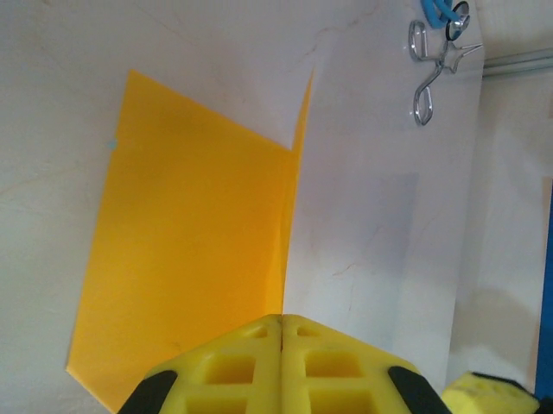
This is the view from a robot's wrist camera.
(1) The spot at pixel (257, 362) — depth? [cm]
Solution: 6.8 centimeters.
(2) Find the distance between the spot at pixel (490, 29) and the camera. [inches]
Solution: 24.9 inches.
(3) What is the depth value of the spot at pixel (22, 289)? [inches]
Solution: 3.8 inches.
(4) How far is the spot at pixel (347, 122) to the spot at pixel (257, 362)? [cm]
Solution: 20.3 centimeters.
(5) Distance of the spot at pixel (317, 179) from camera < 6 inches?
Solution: No.
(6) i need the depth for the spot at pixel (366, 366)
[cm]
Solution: 6.4 centimeters.
